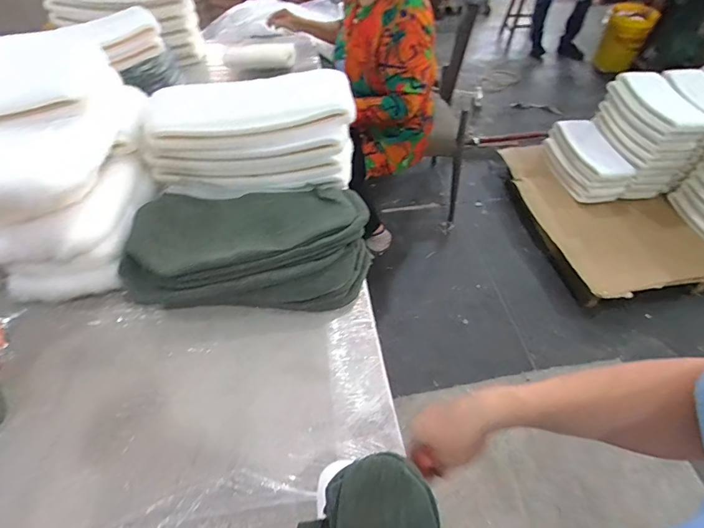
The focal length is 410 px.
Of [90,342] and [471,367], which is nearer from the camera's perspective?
[90,342]

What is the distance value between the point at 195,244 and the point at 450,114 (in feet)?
4.66

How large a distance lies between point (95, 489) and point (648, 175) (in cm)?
219.7

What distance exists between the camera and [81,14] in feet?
4.62

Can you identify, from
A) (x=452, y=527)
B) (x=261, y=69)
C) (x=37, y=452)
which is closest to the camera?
(x=37, y=452)

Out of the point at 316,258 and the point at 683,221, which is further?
the point at 683,221

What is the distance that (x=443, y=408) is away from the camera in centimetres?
48.6

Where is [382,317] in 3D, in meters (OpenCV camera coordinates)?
(0.123, 0.215, 1.644)

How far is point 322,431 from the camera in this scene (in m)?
0.68

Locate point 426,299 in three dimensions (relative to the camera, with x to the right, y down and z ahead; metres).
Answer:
(0.311, 0.147, 1.719)

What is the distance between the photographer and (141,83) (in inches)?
49.72

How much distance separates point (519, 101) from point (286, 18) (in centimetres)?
160.6

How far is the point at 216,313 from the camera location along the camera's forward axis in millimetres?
846

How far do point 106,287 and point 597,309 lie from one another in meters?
1.68

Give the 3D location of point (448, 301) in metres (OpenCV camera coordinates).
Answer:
(0.401, 0.154, 1.716)

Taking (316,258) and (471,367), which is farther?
(471,367)

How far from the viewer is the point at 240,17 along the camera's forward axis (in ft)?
6.26

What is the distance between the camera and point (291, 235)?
0.85 meters

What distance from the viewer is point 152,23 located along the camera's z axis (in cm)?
122.5

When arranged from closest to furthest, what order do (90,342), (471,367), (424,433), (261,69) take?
(424,433) < (90,342) < (261,69) < (471,367)

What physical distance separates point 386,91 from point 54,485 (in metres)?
1.31

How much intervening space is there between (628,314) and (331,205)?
1.38 metres

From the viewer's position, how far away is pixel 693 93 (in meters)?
1.78
